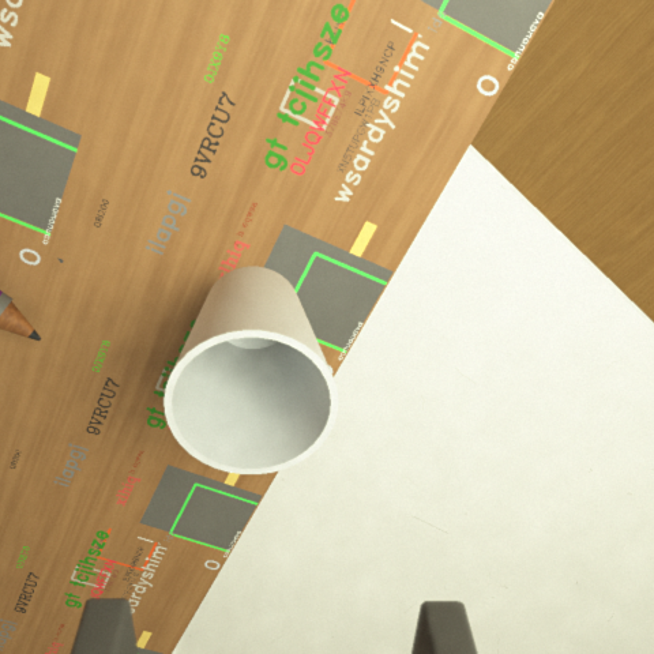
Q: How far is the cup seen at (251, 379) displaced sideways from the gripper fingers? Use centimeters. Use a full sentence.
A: The sideways correction needed to align the end effector with the cup seen at (251, 379) is 1.4 centimeters left.
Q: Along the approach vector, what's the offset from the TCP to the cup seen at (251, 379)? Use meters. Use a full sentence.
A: Counting only the direction the gripper points, the cup seen at (251, 379) is ahead of the jaw tips by 0.194 meters.
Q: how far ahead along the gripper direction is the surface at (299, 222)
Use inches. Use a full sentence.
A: To be level with the surface at (299, 222), the gripper must still advance 9.0 inches.
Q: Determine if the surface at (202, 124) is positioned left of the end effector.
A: yep
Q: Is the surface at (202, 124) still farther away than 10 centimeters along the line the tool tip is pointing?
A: yep
